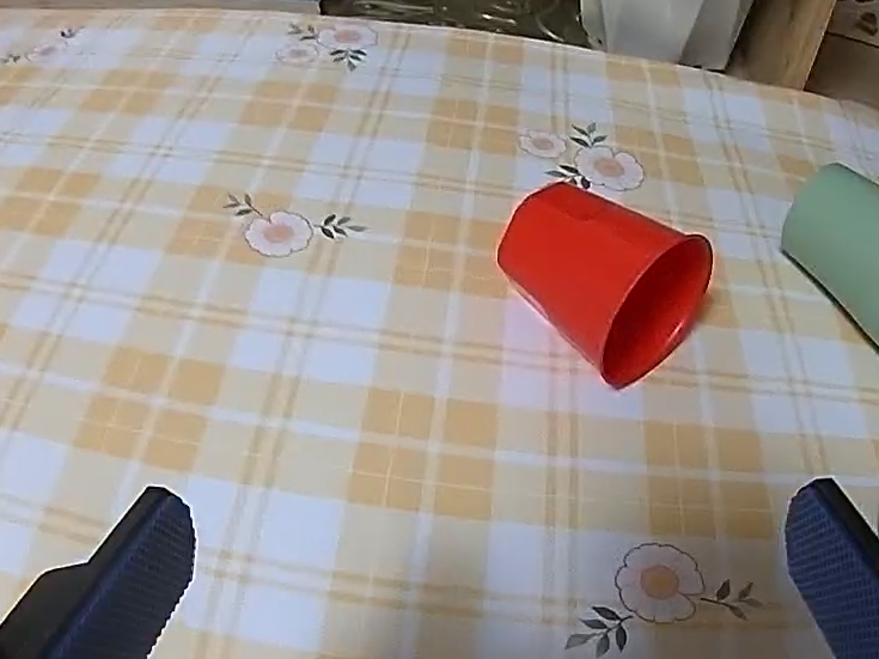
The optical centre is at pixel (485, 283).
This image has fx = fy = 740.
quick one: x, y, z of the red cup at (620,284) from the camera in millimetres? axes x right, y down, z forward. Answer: (46, 2, 251)
